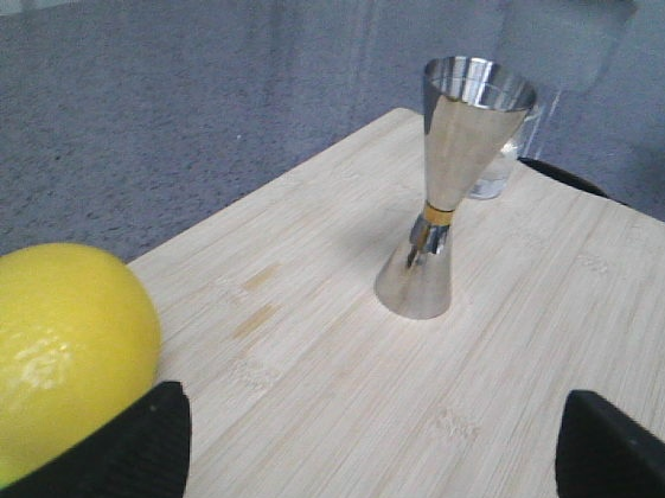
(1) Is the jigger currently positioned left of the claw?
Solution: no
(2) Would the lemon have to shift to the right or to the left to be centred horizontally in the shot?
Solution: right
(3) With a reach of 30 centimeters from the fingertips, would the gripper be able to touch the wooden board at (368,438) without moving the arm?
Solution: yes
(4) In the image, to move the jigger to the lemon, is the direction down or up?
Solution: down
